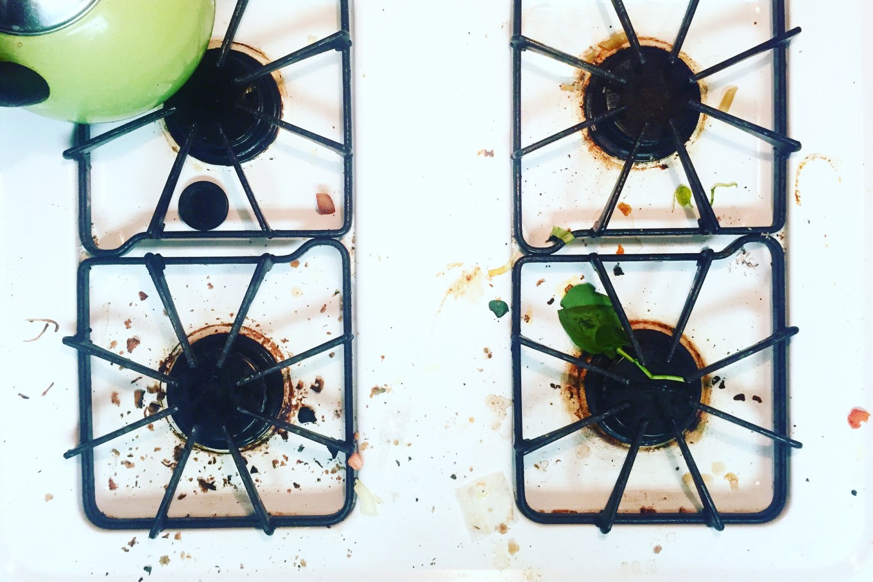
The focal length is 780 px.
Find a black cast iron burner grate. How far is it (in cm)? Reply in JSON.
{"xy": [658, 400], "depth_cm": 60.7}
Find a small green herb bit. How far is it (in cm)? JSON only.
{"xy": [591, 320], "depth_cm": 63.3}
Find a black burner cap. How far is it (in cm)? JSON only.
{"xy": [642, 104], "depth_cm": 61.6}
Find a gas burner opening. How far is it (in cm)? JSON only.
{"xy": [646, 392], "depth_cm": 60.8}
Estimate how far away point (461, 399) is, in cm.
62.6
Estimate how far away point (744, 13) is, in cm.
63.6
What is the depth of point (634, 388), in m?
0.611
